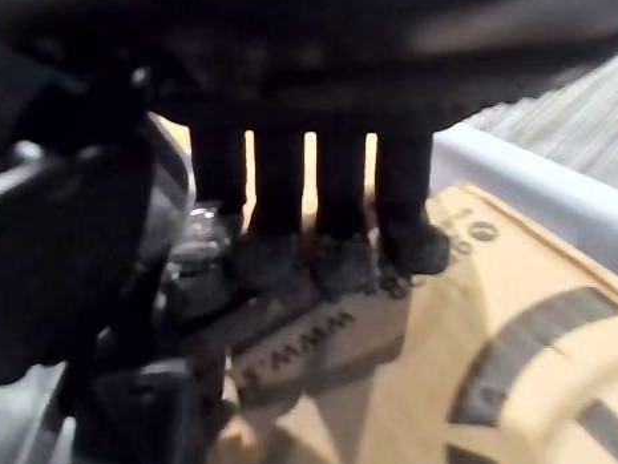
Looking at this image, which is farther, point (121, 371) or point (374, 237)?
point (374, 237)

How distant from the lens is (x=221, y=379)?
0.288 feet

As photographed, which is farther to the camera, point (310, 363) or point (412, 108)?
point (310, 363)

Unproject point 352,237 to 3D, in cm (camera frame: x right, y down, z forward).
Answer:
(1.2, 0.2, 10.8)

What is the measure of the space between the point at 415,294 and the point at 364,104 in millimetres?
61

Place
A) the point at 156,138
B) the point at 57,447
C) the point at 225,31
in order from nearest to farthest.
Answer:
1. the point at 225,31
2. the point at 156,138
3. the point at 57,447

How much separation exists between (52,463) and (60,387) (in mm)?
17

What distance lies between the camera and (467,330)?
10.3 cm

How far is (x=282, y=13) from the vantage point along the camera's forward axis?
0.046m

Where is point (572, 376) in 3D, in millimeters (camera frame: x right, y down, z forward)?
(61, 34, 101)

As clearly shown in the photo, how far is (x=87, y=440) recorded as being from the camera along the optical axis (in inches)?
3.31

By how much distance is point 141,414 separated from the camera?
0.068 m

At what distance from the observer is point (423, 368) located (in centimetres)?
9.7

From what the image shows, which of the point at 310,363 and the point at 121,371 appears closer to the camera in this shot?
the point at 121,371

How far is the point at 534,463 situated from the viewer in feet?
0.299

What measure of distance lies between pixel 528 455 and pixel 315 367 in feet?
0.156

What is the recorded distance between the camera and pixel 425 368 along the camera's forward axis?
0.097 meters

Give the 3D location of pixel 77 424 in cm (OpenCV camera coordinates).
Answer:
(-5.0, 4.2, 8.6)

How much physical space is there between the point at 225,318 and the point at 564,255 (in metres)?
0.090

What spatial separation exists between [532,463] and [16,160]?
112 millimetres

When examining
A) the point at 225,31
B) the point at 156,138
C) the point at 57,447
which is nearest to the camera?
the point at 225,31

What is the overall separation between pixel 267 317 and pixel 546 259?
0.076 m

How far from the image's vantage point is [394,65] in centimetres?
5.4
